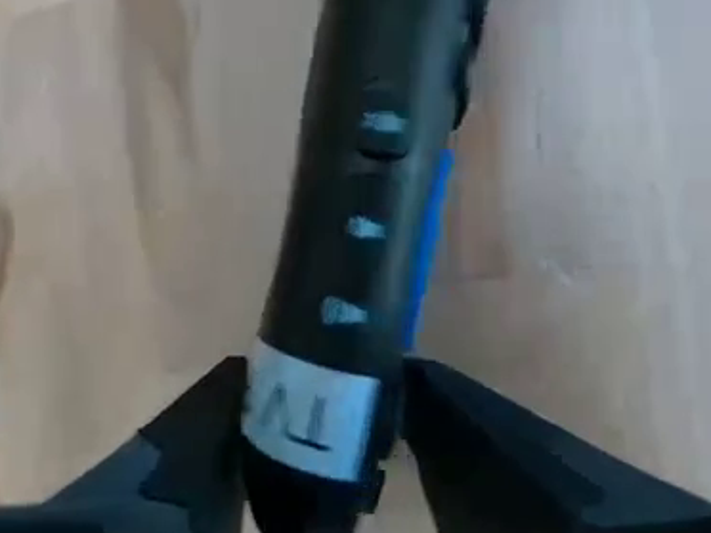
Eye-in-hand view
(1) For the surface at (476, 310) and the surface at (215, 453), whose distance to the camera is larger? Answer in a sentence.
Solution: The surface at (476, 310) is further away.
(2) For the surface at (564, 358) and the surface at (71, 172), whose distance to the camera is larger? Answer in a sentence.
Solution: The surface at (71, 172) is further away.
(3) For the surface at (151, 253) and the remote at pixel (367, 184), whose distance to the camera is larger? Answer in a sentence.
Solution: The surface at (151, 253) is further away.
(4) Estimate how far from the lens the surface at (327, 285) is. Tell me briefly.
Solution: Depth: 8.0 cm.
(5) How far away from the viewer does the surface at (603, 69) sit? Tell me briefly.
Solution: Around 9.8 cm.
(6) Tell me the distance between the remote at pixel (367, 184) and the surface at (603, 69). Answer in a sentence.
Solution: That's roughly 4.4 cm.
